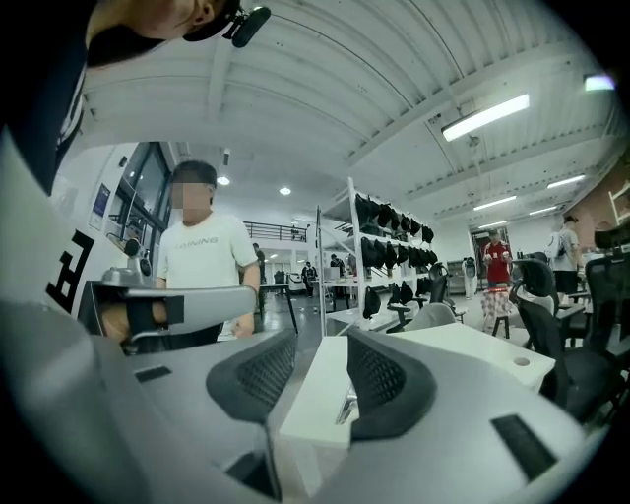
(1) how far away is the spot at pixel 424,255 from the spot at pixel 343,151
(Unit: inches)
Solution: 78.2 inches
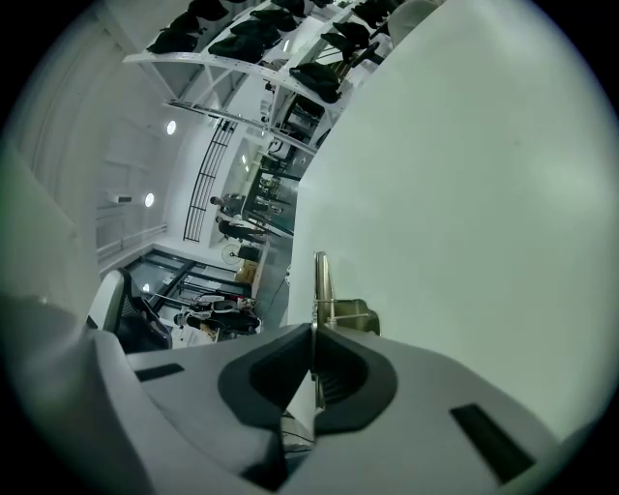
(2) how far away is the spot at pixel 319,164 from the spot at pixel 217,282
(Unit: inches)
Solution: 218.4 inches
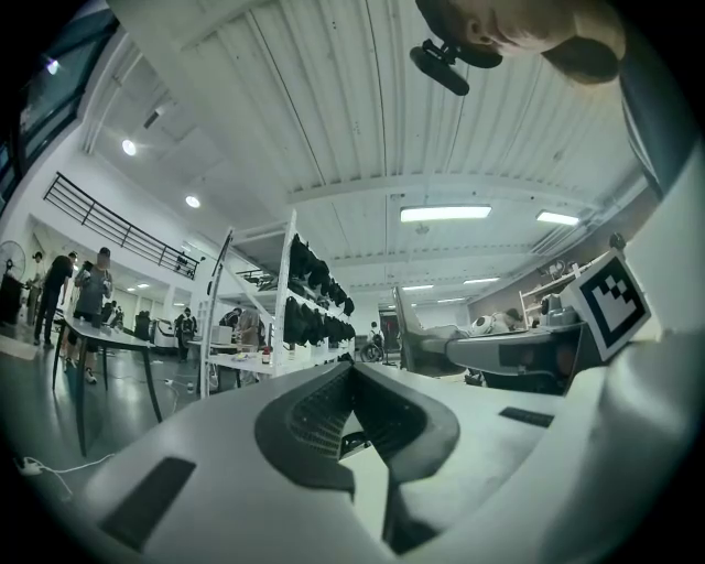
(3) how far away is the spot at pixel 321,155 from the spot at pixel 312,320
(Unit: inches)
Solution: 65.4 inches
